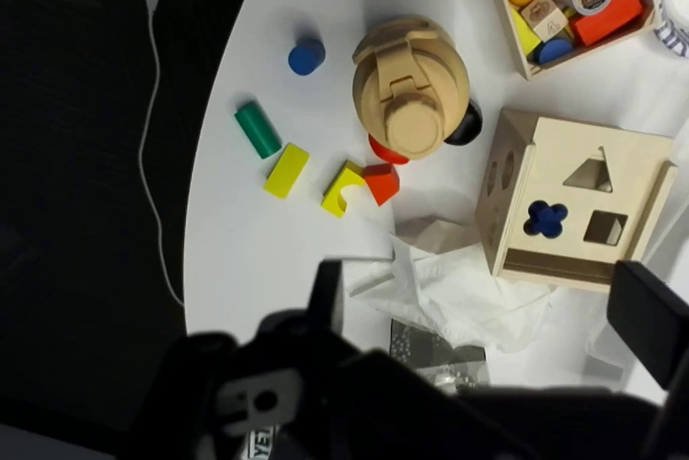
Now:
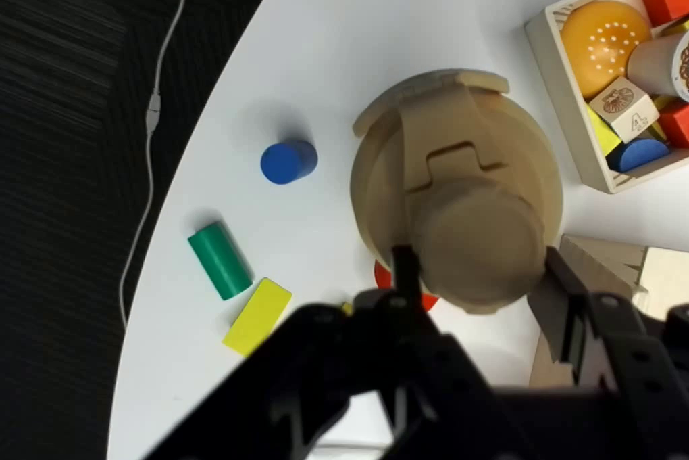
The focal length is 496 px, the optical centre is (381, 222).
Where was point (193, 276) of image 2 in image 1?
[238, 142]
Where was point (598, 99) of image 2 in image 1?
[527, 9]
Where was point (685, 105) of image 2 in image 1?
[582, 16]
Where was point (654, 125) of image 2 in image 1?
[566, 28]
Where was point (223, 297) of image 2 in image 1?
[262, 157]
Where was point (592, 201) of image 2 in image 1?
[521, 84]
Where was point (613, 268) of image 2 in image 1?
[520, 131]
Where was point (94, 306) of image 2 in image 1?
[118, 176]
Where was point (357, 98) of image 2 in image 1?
[354, 7]
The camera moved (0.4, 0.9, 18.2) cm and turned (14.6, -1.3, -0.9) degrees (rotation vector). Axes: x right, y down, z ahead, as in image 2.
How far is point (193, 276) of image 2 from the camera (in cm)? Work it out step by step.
Match in image 1: (238, 142)
Lens distortion: small
With the camera's turn undone = (238, 142) rotated by (-14.6, 1.3, 0.9) degrees = (252, 267)
Shift in x = 252 - 193 = 59 px
Pixels from centre = 252 - 381 = -129 px
Depth = (focal length · move right - pixels from centre · move ahead) / shift = (496 · 0.4 - (-129) · 18.2) / 59 = (198.4 - (-2347.8)) / 59 = 2546.2 / 59 = 43.2 cm
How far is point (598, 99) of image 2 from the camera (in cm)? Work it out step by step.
Match in image 1: (527, 9)
Lens distortion: small
With the camera's turn undone = (527, 9) rotated by (-14.6, 1.3, 0.9) degrees = (531, 148)
Shift in x = 531 - 598 = -67 px
Pixels from centre = 531 - 381 = 150 px
Depth = (focal length · move right - pixels from centre · move ahead) / shift = (496 · 0.4 - 150 · 18.2) / (-67) = (198.4 - 2730) / (-67) = -2531.6 / (-67) = 37.8 cm
